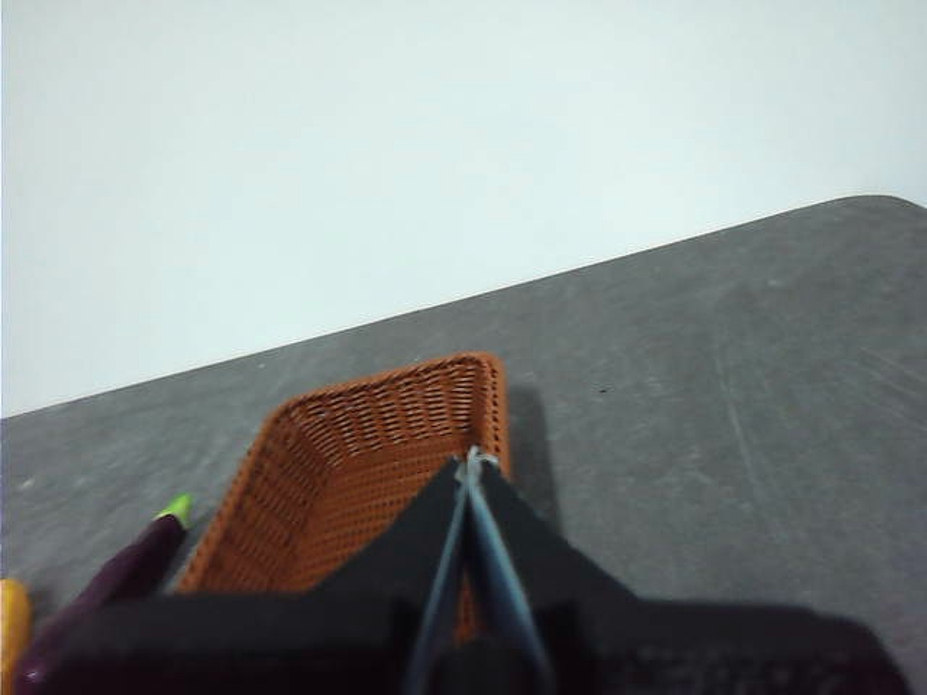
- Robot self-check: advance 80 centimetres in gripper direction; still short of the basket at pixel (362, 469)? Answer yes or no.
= No.
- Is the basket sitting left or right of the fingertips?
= left
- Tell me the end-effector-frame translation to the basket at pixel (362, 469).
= 8.6 centimetres left, 20.2 centimetres down, 32.3 centimetres forward.
